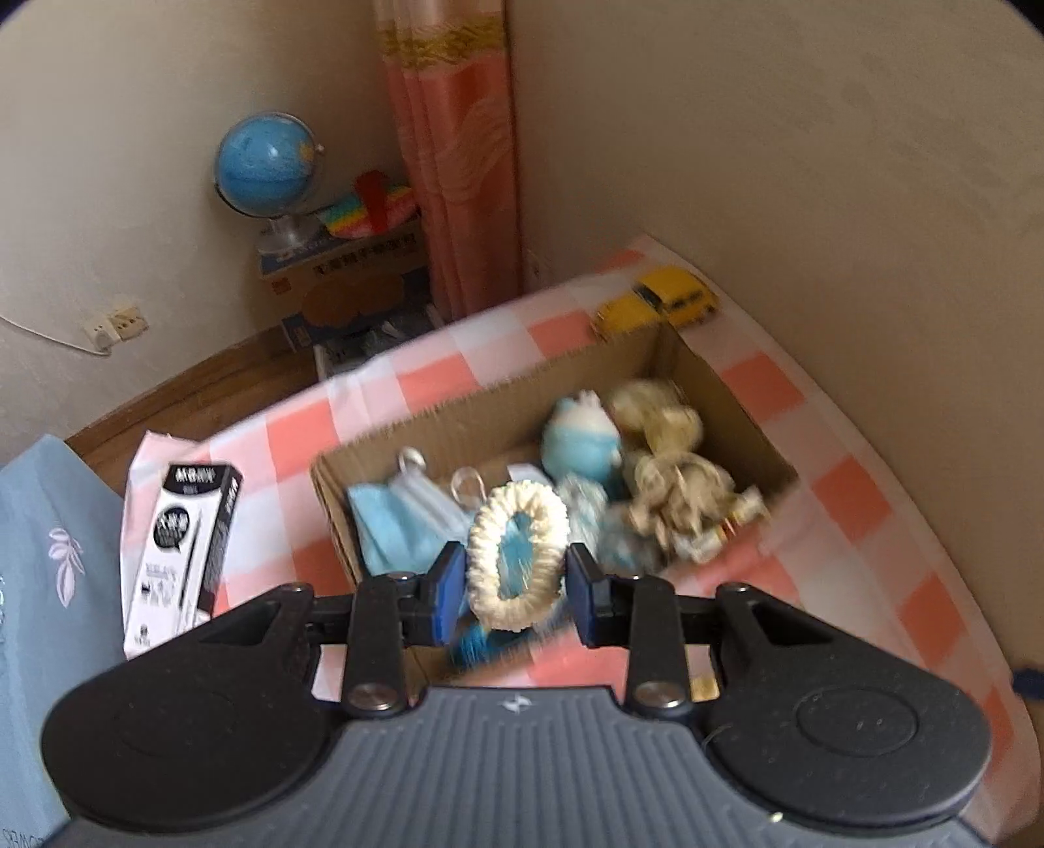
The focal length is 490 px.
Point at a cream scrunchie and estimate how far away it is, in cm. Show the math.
Pixel: (534, 499)
Edge pixels: (508, 630), (525, 481)
Span in pixels = √((525 − 508)² + (630 − 481)²) = 150 px
Real span ≈ 4.7 cm
Depth = focal length × real span ÷ span in pixels = 490 × 4.7 ÷ 150 = 15.4 cm
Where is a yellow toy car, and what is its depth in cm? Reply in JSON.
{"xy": [669, 293], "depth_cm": 35.4}
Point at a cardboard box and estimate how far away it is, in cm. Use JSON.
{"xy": [335, 287], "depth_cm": 87.1}
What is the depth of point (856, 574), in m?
0.250
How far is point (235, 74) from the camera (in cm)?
62.6
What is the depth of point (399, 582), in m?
0.100
